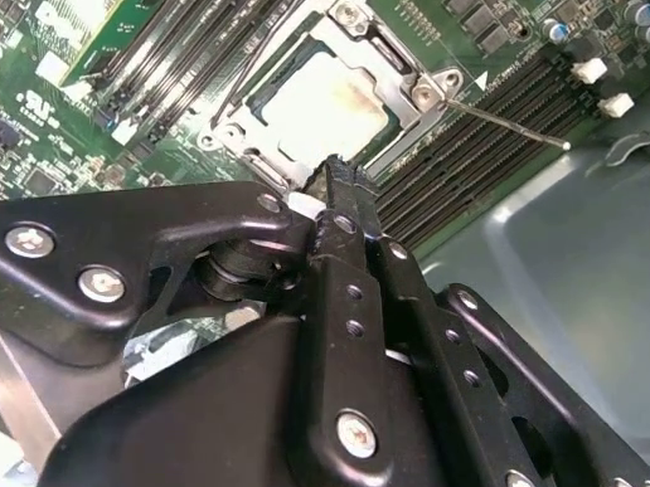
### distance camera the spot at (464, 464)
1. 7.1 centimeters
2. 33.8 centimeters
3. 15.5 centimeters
1

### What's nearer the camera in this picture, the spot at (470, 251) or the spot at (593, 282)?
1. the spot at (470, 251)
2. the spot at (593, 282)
2

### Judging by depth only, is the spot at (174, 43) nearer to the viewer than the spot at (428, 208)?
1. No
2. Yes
2

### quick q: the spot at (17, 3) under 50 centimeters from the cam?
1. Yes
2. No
1

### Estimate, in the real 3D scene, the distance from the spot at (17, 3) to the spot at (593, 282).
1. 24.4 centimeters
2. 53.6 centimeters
1

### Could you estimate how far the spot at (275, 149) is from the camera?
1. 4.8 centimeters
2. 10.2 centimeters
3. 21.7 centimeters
3

